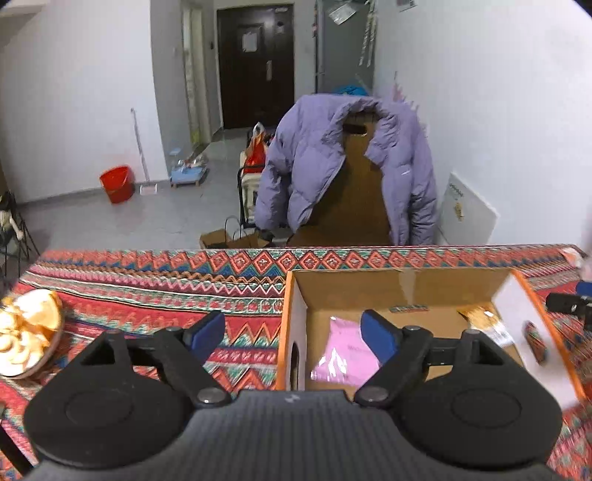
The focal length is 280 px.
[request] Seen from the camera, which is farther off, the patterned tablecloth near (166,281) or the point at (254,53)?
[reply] The point at (254,53)
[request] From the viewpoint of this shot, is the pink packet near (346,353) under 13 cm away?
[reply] No
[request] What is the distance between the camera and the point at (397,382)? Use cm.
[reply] Approximately 6.4 cm
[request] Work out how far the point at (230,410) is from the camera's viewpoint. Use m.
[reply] Approximately 0.053 m
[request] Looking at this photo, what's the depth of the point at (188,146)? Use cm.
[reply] Approximately 288.6 cm
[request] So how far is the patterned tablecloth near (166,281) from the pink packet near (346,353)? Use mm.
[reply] Approximately 282 mm
